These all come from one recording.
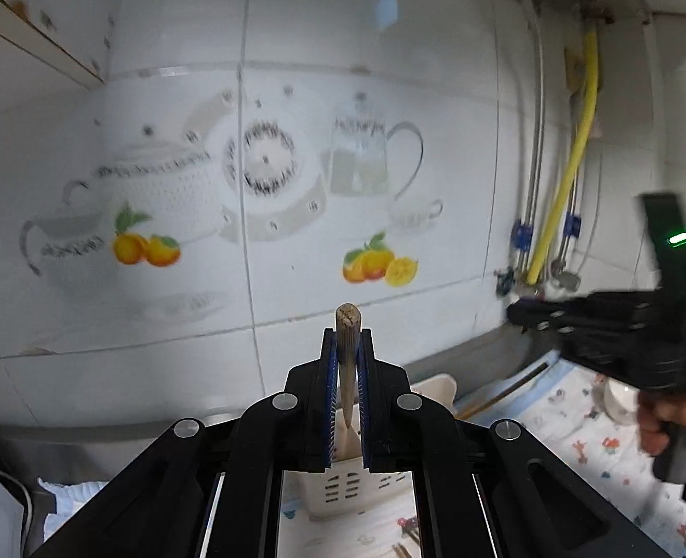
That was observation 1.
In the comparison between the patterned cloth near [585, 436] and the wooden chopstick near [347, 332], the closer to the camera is the wooden chopstick.
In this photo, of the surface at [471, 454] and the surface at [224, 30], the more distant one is the surface at [224, 30].
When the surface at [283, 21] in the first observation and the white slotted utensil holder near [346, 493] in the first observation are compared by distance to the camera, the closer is the surface at [283, 21] in the first observation.
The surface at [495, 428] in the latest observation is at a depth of 2.6 inches.
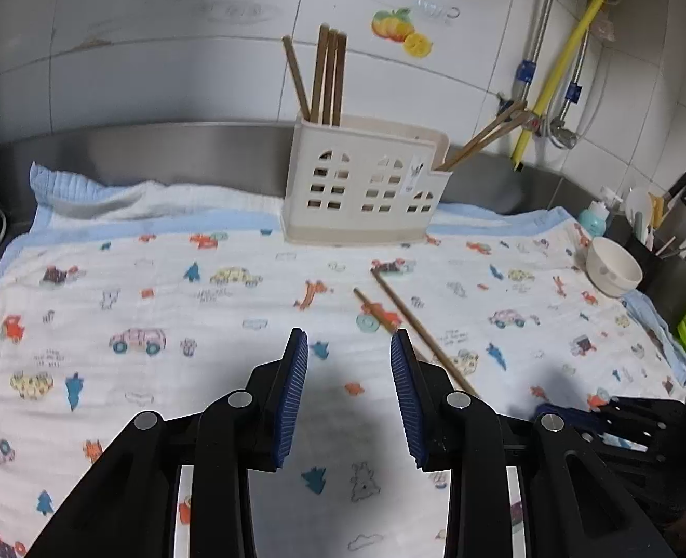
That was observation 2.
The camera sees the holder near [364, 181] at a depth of 13.1 inches.
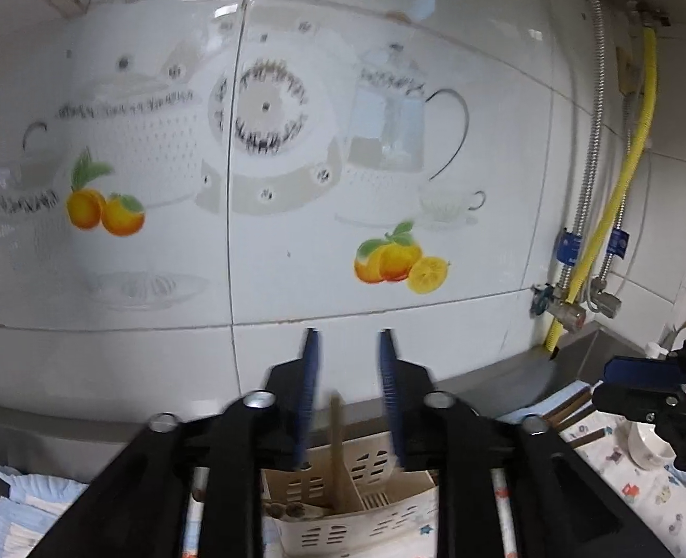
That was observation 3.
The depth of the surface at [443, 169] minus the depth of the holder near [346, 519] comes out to 2.7 inches.
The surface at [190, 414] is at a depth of 10.3 inches.
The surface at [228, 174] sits 7.8 inches from the camera.
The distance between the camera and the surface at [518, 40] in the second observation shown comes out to 14.6 inches.
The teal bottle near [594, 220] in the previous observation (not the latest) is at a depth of 19.2 inches.
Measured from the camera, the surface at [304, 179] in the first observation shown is 11.3 inches away.
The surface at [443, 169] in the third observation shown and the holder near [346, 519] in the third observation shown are 11.4 inches apart.
